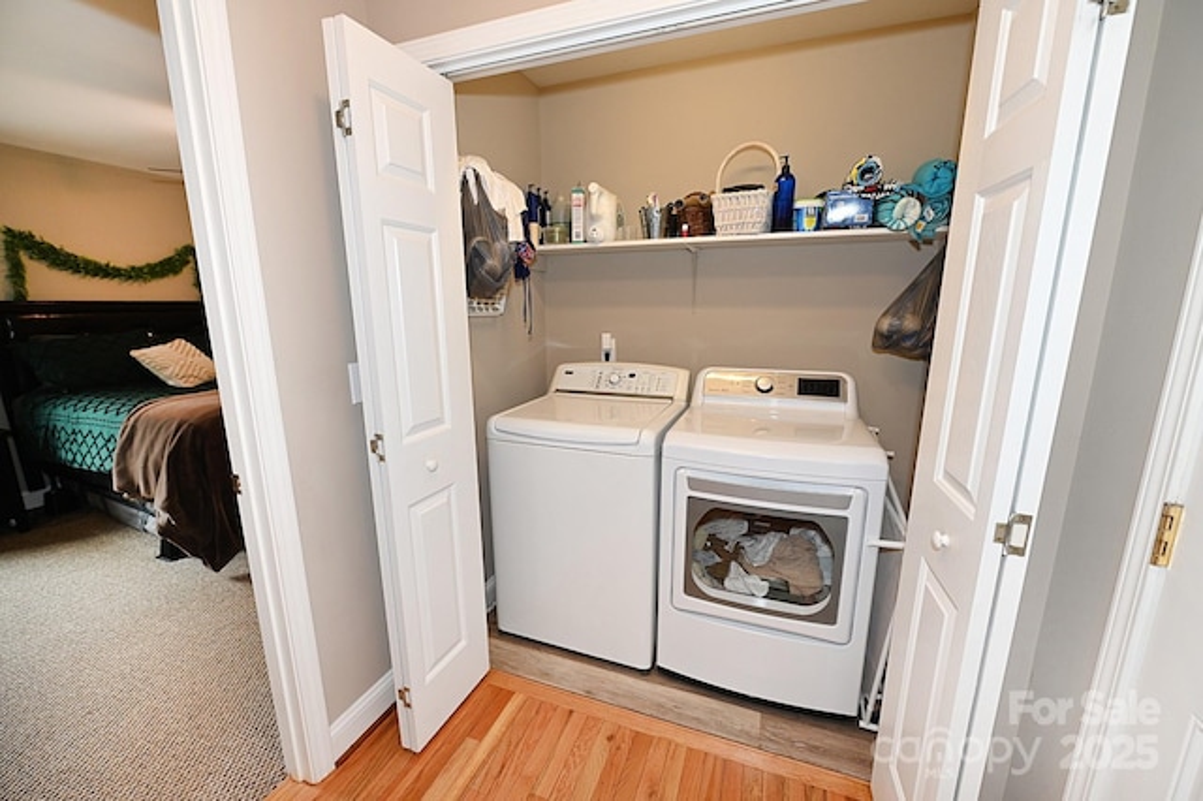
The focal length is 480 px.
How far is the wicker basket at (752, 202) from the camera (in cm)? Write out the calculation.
Endpoints: (753, 141), (737, 236)
Actual size ~ 36.5 cm
Size in the image = sqrt((753 - 737)**2 + (236 - 141)**2) = 96 px
Depth = focal length * actual size / size in the image = 480 * 36.5 / 96 = 182.5 cm
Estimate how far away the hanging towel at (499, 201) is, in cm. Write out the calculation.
Endpoints: (465, 155), (524, 239)
Actual size ~ 39.4 cm
Size in the image = sqrt((524 - 465)**2 + (239 - 155)**2) = 103 px
Depth = focal length * actual size / size in the image = 480 * 39.4 / 103 = 183.6 cm
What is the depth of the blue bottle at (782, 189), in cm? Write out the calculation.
Endpoints: (787, 155), (781, 232)
Actual size ~ 29.2 cm
Size in the image = sqrt((787 - 781)**2 + (232 - 155)**2) = 77 px
Depth = focal length * actual size / size in the image = 480 * 29.2 / 77 = 182.0 cm
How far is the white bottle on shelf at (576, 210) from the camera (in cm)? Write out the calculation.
Endpoints: (578, 185), (577, 243)
Actual size ~ 25.4 cm
Size in the image = sqrt((578 - 577)**2 + (243 - 185)**2) = 58 px
Depth = focal length * actual size / size in the image = 480 * 25.4 / 58 = 210.2 cm
